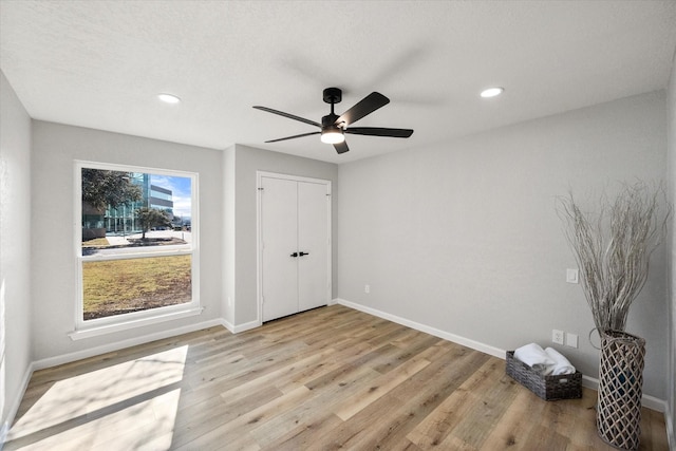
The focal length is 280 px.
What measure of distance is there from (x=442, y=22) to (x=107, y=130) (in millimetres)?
3452

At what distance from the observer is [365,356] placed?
302 cm

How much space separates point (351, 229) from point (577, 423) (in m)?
3.34

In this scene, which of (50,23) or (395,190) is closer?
(50,23)

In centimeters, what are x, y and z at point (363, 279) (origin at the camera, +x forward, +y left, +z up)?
(449, -41, -86)

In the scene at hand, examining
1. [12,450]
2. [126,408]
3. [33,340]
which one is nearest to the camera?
[12,450]

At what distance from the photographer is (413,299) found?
3807 millimetres

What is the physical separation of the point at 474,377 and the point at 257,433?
1.95m

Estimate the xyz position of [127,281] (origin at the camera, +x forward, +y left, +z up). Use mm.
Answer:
(3279, 2455, -652)

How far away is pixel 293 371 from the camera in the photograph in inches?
107

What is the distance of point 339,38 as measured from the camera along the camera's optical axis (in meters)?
1.54

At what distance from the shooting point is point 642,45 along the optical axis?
1.61m

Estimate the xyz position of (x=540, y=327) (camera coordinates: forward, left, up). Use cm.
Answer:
(271, -195, -99)

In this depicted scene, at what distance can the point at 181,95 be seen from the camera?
2.23 metres

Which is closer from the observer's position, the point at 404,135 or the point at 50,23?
the point at 50,23

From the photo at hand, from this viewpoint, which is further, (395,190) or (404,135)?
(395,190)

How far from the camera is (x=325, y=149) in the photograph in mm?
3848

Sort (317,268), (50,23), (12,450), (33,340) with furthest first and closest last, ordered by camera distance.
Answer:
(317,268) → (33,340) → (12,450) → (50,23)

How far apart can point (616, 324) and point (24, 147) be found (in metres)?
4.91

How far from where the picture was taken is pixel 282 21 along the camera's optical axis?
4.63 ft

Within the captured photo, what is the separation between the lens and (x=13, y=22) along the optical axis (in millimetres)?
1396

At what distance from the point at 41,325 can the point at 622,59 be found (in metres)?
5.23

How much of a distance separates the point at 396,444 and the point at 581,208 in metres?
2.45
